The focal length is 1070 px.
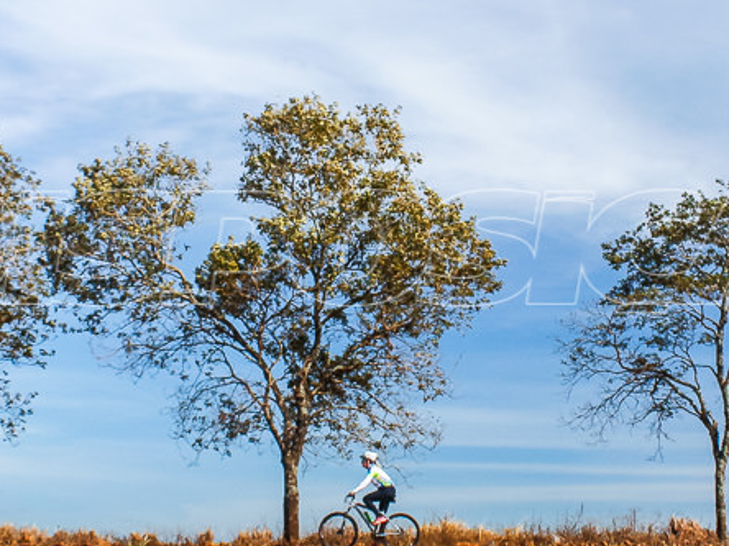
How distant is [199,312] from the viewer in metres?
32.2

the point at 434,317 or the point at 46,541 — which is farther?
the point at 434,317

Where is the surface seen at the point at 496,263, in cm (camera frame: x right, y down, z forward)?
(403, -35, 3346)

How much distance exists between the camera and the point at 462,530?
26829 millimetres

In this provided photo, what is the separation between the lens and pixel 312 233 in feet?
105

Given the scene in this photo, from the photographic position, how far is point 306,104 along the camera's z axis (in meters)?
33.8

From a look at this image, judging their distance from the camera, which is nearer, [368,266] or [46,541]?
[46,541]

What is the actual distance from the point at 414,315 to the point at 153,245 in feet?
27.0

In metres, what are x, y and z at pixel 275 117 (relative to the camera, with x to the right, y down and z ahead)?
(-2.85, -4.95, 33.48)

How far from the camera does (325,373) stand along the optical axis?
106 feet

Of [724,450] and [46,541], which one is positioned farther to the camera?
[724,450]

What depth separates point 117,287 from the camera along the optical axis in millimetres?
32540

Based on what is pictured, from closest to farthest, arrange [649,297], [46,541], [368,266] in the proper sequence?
1. [46,541]
2. [368,266]
3. [649,297]

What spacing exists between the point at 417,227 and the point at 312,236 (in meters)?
3.20

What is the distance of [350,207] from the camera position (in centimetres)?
3261

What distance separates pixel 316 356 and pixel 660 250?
14364 millimetres

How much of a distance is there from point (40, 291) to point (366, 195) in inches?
416

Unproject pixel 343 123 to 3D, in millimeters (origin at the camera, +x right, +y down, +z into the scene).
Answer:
(-680, -4804, 34042)

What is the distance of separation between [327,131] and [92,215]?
7770mm

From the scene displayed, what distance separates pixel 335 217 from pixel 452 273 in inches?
154

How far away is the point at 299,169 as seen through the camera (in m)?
33.3

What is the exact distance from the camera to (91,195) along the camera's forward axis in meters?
32.3

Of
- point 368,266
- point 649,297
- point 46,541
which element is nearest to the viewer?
point 46,541
